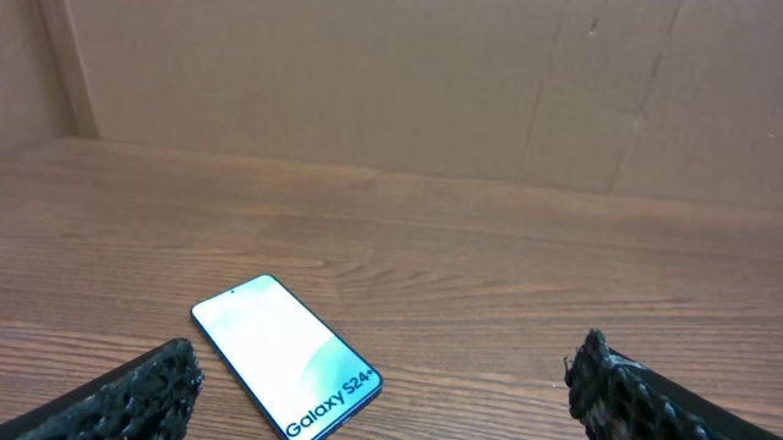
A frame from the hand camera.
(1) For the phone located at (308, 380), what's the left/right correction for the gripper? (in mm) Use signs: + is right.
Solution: -57
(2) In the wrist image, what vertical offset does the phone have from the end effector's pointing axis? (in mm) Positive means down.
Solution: 145
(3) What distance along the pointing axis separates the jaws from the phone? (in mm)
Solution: 124
